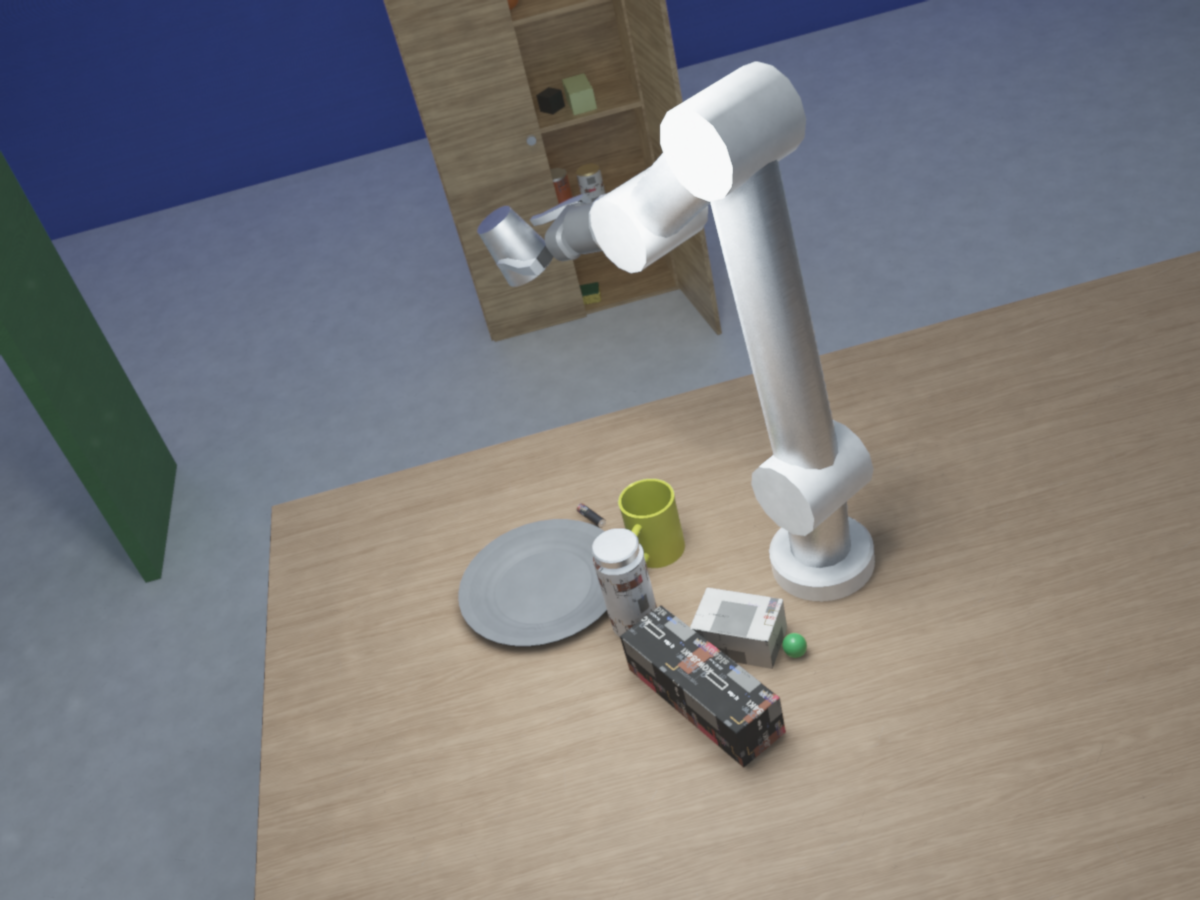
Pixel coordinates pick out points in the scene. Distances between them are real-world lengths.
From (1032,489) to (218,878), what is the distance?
172.6 centimetres

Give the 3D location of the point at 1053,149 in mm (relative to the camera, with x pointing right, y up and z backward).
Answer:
(1394, 924, -3824)

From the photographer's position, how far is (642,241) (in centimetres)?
147.5

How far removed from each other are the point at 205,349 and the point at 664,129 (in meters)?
3.011

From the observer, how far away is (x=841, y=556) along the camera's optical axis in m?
1.534

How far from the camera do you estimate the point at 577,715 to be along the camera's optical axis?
148.5 centimetres

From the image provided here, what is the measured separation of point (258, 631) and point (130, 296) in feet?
6.162

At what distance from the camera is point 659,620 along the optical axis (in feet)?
4.874

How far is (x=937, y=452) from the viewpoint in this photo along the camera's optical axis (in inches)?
66.96

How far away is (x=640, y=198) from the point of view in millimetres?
1436

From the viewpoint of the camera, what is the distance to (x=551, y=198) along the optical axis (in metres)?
3.388

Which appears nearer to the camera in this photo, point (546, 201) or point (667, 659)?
point (667, 659)

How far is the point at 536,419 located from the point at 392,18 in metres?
1.066

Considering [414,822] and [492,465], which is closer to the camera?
[414,822]

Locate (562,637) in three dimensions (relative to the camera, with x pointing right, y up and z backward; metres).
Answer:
(-0.047, -0.235, -1.560)

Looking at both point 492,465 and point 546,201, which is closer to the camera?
point 492,465

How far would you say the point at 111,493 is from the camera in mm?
2966
